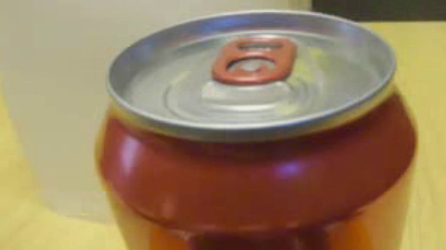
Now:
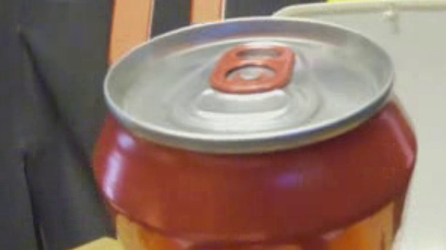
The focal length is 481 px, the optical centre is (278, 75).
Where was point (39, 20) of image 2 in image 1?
out of view
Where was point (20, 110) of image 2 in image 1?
out of view
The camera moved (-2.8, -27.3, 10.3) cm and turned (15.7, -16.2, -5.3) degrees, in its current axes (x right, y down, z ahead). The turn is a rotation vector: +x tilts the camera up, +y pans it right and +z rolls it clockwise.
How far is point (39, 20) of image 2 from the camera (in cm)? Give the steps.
In image 1: out of view, so can't triangulate
Estimated depth ≈ 101.7 cm
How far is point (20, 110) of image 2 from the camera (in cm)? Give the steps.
In image 1: out of view, so can't triangulate
Estimated depth ≈ 103.5 cm
